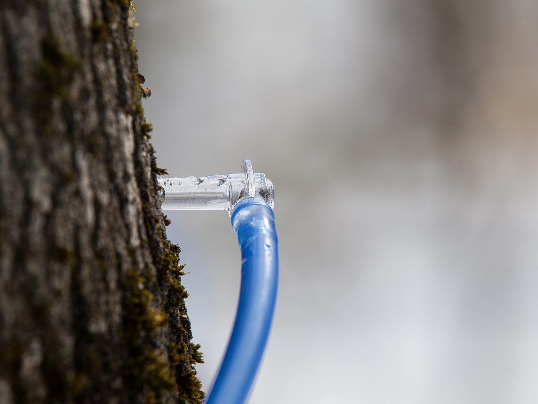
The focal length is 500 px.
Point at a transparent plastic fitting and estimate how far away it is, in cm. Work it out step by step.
Position in the image: (213, 190)
Opposite edges: (160, 195), (273, 184)
Size in the image = √((273 - 160)² + (195 - 184)²) = 114 px
Actual size ≈ 3.5 cm
Depth = focal length · actual size / size in the image = 500 · 3.5 / 114 = 15.4 cm
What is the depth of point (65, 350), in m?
0.08
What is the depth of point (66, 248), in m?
0.08
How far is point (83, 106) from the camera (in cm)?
8.4
